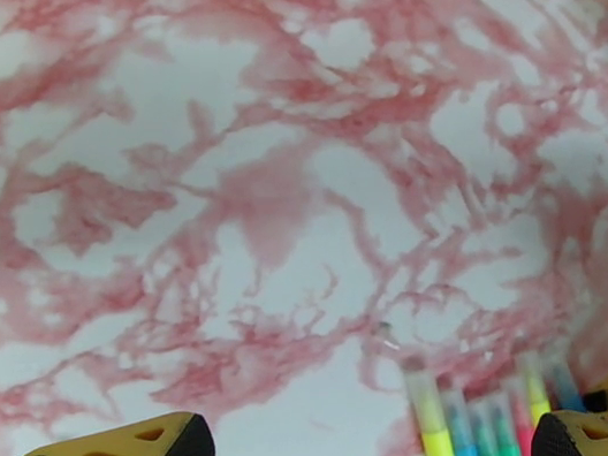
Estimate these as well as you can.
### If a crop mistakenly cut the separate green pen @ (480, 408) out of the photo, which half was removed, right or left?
right

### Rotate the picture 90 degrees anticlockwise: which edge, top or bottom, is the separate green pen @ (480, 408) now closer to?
top

